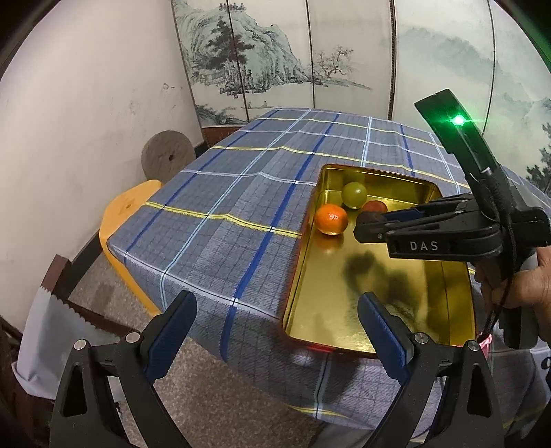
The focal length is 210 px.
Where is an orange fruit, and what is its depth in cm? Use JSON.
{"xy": [330, 218], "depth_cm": 23.3}
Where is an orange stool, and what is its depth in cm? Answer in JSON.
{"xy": [127, 203], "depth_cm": 65.4}
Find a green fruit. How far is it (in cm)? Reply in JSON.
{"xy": [354, 193], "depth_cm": 26.2}
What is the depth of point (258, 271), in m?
0.230
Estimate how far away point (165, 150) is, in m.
1.317
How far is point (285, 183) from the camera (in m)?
0.337
